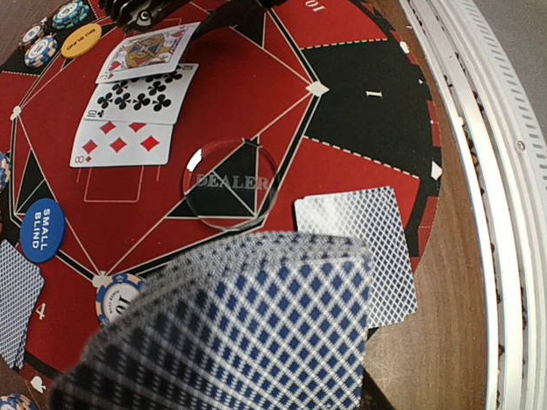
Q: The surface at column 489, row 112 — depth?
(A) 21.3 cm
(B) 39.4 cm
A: (A) 21.3 cm
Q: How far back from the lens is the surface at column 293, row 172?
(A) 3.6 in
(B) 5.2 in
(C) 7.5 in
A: (C) 7.5 in
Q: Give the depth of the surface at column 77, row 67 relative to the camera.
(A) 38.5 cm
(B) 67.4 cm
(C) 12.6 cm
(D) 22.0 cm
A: (D) 22.0 cm
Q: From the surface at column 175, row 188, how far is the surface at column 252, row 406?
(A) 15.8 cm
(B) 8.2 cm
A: (A) 15.8 cm
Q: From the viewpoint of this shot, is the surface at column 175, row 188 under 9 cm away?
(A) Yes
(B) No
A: (B) No
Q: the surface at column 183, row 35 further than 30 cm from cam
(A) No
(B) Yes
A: (A) No
